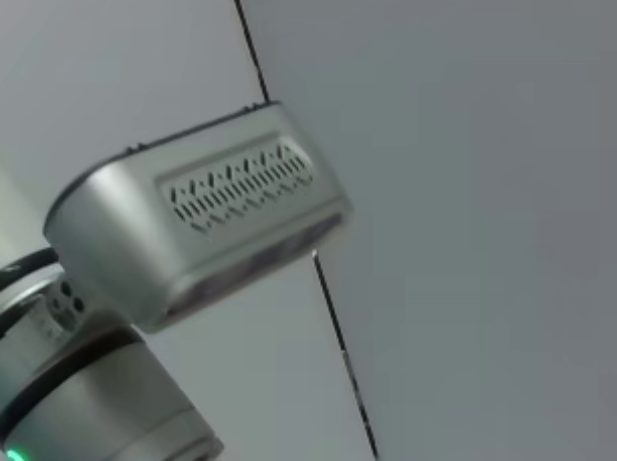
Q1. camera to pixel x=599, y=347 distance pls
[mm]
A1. Roughly 741 millimeters

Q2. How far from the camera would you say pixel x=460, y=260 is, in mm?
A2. Roughly 831 millimeters

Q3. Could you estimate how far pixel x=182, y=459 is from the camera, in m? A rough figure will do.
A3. Roughly 0.39 meters

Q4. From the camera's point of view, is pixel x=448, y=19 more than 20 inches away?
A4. Yes

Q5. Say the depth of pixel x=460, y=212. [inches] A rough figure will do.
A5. Roughly 32 inches

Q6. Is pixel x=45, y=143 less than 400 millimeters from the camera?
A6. No

